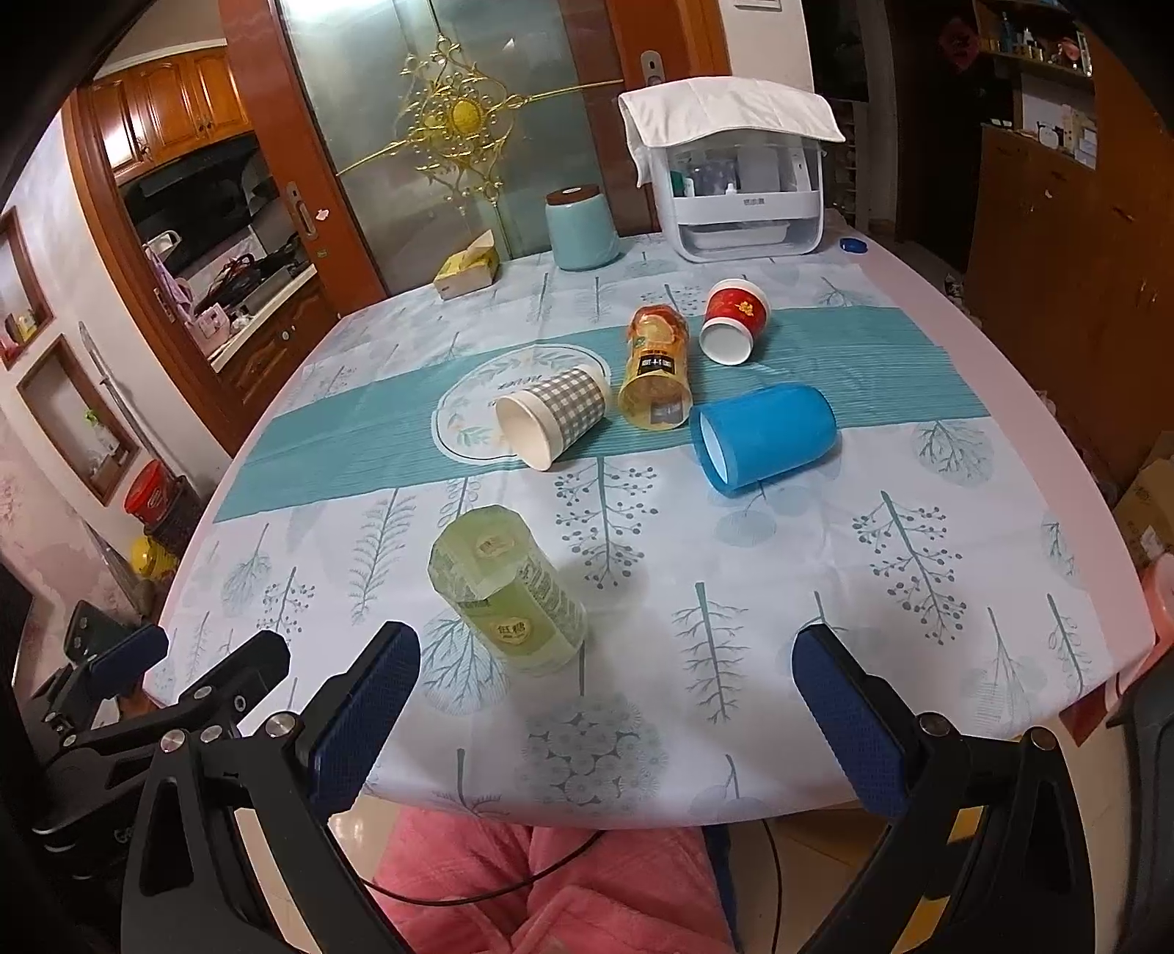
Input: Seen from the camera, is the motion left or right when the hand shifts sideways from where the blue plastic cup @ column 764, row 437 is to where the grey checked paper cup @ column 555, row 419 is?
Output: left
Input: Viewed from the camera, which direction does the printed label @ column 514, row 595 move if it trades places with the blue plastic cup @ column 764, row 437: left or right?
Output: right
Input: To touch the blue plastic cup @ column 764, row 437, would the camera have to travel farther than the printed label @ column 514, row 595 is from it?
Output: yes
